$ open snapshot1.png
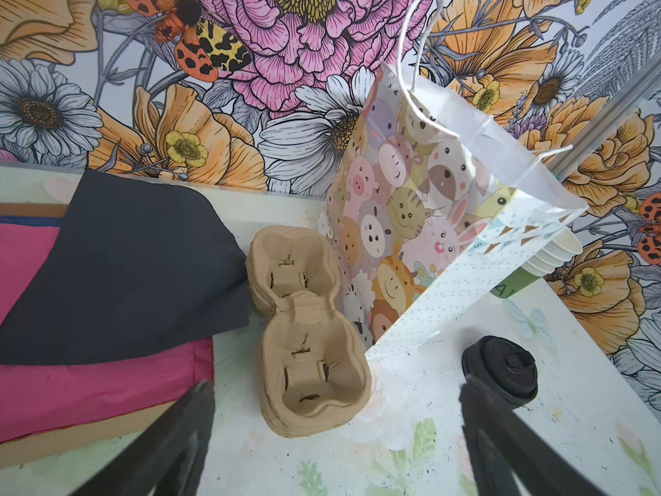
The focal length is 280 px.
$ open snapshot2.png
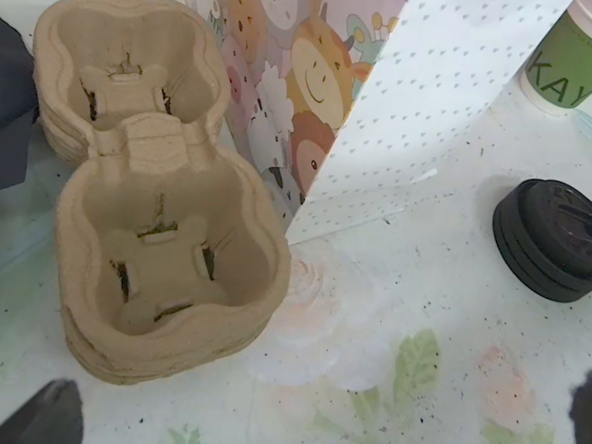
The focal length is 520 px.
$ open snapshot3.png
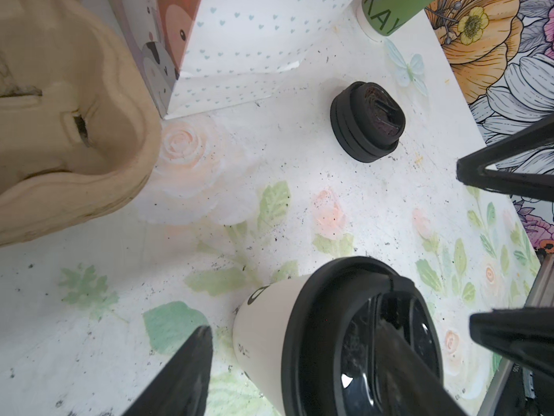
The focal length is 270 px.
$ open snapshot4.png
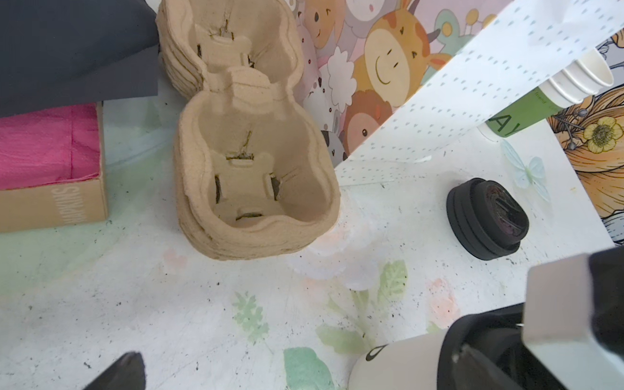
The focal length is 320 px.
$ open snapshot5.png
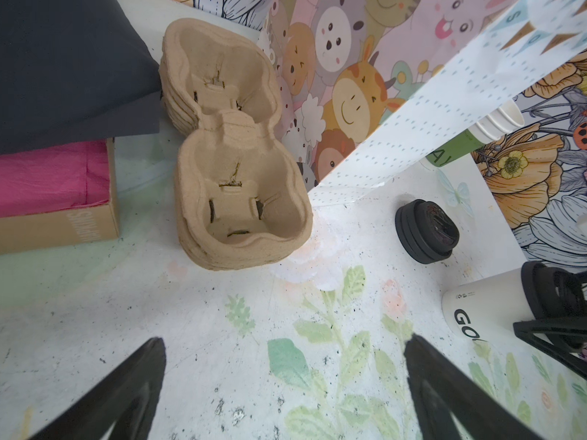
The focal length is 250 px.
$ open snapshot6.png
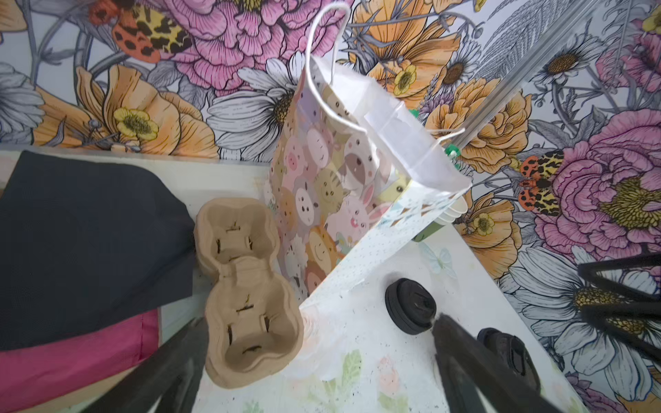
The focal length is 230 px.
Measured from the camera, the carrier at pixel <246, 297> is 29 cm away.
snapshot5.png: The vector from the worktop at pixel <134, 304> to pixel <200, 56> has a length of 21 cm.
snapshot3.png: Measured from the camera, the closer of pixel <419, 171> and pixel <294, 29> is pixel <294, 29>.
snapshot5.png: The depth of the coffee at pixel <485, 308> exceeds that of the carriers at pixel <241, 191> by 8 cm.
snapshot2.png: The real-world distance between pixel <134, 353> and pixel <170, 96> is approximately 17 cm.
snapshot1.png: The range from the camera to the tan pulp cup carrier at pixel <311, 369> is 31 cm.
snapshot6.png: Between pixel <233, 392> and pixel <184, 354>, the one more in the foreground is pixel <184, 354>.
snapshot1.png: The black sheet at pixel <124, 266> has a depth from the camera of 29 cm.
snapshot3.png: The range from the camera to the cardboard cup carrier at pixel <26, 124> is 15 cm.
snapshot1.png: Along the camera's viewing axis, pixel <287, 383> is 29 cm out.
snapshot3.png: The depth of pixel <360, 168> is 31 cm.
